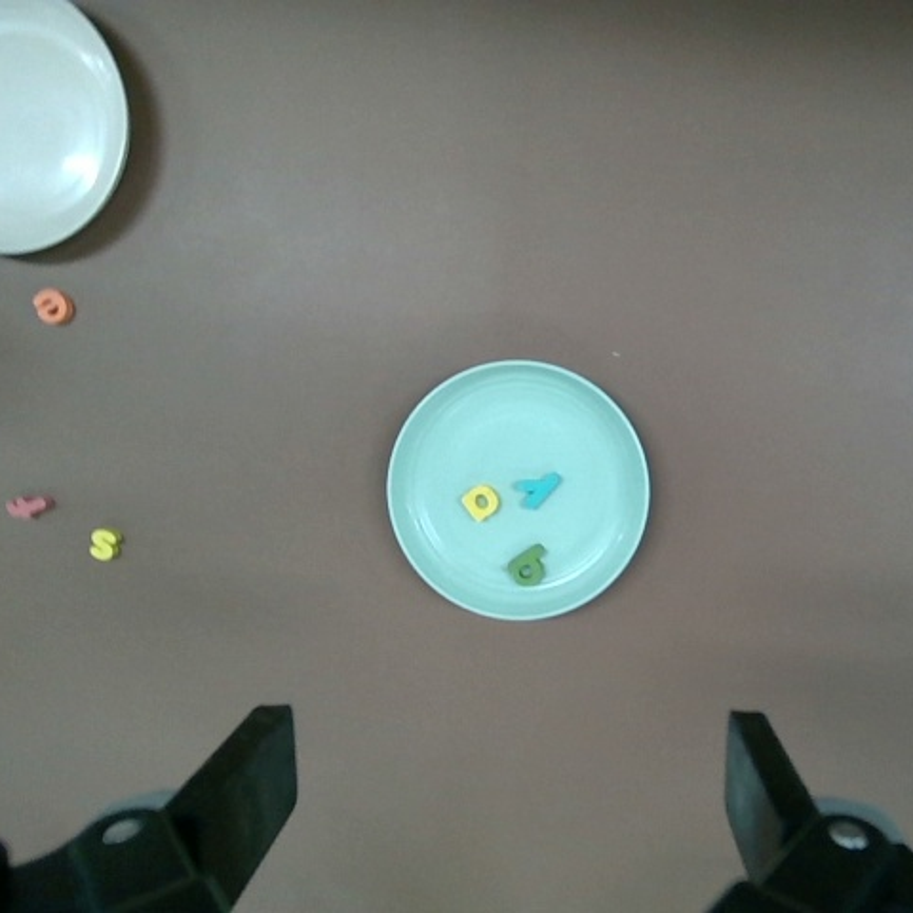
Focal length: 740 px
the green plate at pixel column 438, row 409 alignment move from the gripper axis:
8.2 centimeters to the left, 5.1 centimeters up.
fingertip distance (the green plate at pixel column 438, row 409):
41.8 centimeters.
